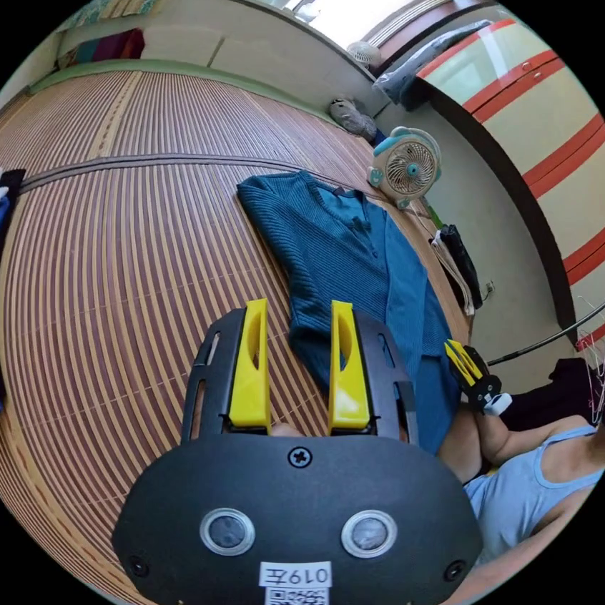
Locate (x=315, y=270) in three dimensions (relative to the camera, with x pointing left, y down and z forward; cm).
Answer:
(-1.8, -4.6, 28.8)

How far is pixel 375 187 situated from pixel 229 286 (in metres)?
0.830

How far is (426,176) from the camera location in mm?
686

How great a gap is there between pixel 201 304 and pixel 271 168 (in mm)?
329

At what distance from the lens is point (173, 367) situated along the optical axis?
0.505ft

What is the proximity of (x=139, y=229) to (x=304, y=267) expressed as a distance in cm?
20.6

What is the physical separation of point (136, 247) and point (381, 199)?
819mm

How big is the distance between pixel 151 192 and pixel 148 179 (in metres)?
0.032

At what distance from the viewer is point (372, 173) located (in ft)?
2.313

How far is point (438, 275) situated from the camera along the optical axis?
773mm

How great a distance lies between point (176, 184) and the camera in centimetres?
22.3

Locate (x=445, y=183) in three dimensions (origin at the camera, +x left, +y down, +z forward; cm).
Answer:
(-121.0, -98.8, 125.3)

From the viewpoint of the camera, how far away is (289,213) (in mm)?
291

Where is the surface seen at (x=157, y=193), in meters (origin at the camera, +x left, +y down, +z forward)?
(0.194, -0.148, 0.203)

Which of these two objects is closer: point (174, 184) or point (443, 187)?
point (174, 184)

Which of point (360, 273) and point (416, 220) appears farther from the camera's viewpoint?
point (416, 220)

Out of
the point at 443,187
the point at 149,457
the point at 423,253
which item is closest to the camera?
the point at 149,457

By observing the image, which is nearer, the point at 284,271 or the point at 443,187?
the point at 284,271

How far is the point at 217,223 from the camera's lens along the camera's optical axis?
239 mm

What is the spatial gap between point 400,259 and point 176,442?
617 mm

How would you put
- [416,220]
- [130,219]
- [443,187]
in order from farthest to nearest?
1. [443,187]
2. [416,220]
3. [130,219]

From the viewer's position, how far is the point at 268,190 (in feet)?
0.949

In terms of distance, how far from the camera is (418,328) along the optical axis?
0.443m
